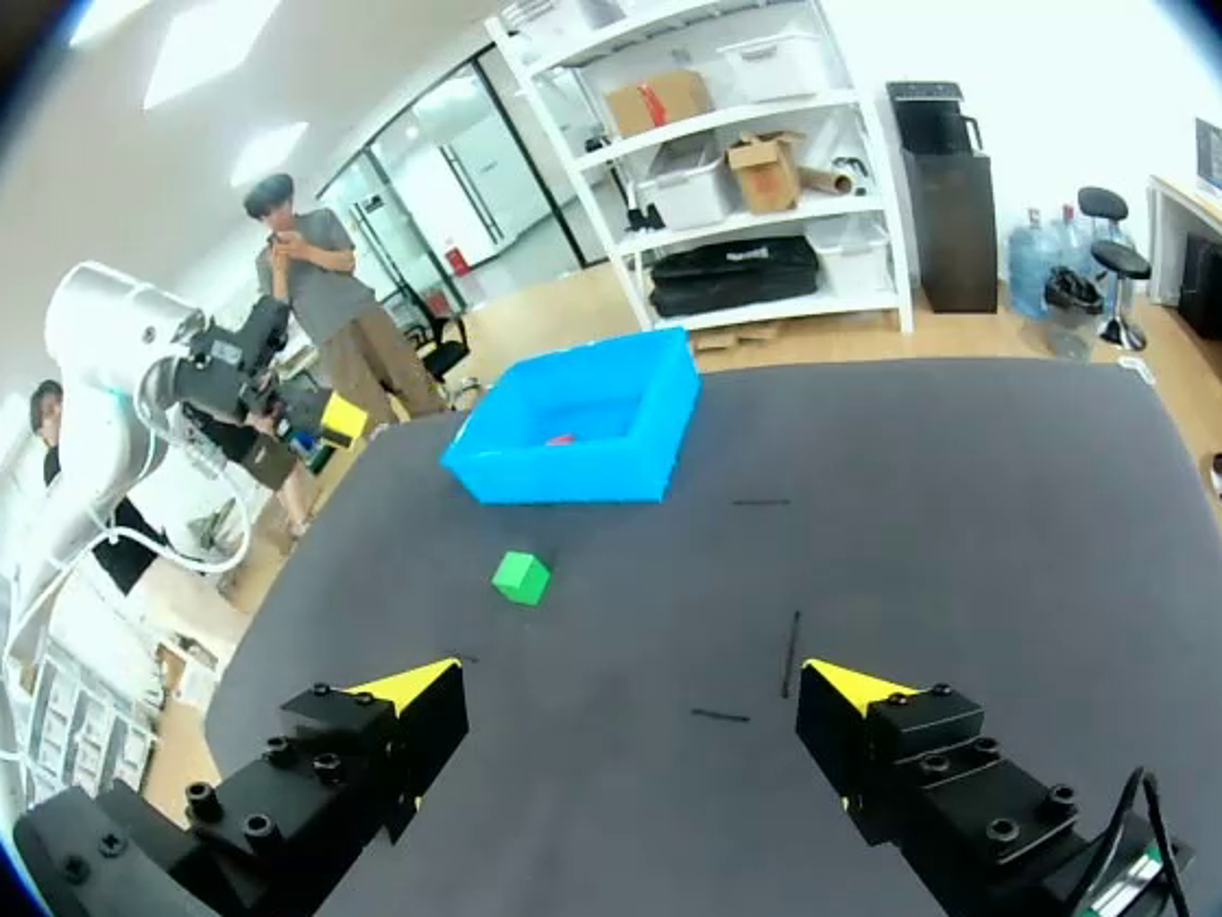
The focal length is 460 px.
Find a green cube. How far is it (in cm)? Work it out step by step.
Position in the image: (520, 577)
Endpoints: (497, 565), (546, 590)
Size in pixels = √((546 - 497)² + (590 - 565)²) = 55 px
Real size ≈ 4.5 cm
Depth = focal length × real size / size in pixels = 460 × 4.5 / 55 = 37.6 cm
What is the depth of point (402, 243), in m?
3.162
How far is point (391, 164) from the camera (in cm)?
271.9
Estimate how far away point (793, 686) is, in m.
0.246
